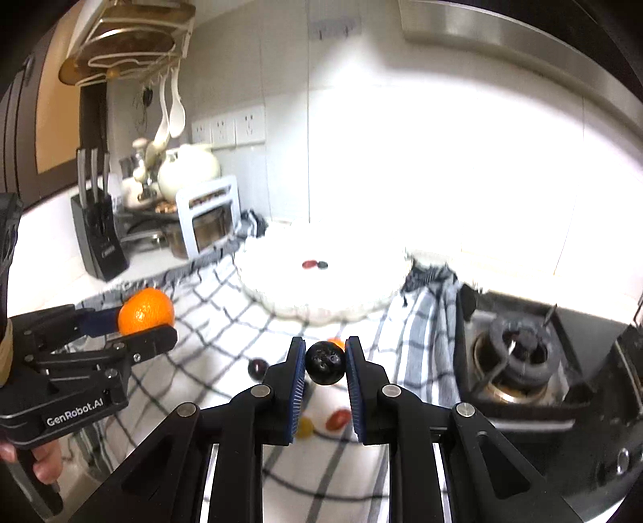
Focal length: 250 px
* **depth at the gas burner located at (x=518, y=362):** 208 millimeters
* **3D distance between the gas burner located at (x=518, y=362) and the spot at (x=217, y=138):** 750 millimeters
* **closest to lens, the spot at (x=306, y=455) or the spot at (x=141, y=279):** the spot at (x=306, y=455)
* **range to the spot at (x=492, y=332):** 254 millimeters
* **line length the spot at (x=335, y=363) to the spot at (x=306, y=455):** 152 millimeters
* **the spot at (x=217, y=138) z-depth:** 526 millimeters
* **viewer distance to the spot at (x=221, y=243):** 532 millimeters
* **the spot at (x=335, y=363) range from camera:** 112 millimeters
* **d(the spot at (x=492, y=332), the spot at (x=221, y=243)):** 548 millimeters
